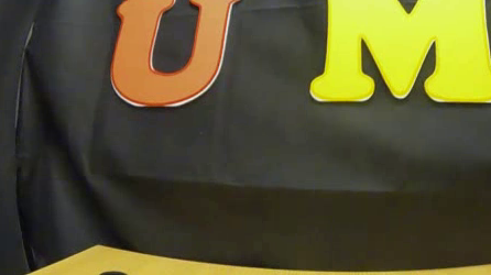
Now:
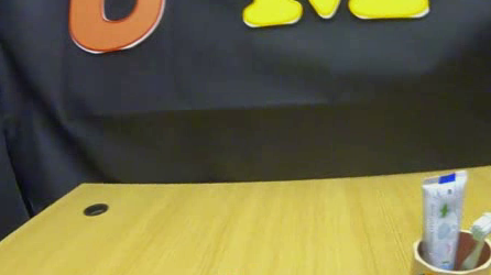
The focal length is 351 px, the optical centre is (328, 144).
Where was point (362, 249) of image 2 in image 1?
out of view
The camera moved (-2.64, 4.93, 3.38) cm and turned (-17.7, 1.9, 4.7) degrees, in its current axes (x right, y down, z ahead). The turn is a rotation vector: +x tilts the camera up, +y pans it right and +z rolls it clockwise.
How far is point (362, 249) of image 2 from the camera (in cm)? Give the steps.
Same point in image 1: out of view, so can't triangulate
Depth ≈ 48.5 cm
